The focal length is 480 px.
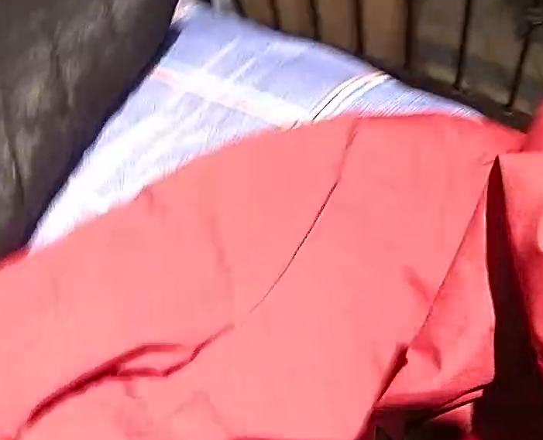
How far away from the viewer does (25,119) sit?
39.0 cm

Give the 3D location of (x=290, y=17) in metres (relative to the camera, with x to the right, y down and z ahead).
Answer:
(0.020, -0.430, 0.953)

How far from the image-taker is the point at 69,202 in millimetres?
378

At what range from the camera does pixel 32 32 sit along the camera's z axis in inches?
14.79

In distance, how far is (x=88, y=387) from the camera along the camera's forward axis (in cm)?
25.5

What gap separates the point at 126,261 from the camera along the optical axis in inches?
11.58

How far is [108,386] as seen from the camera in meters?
0.253

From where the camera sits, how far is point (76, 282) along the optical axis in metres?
0.292

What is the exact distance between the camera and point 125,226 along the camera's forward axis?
31.1 cm

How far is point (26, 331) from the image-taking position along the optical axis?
28.0 centimetres
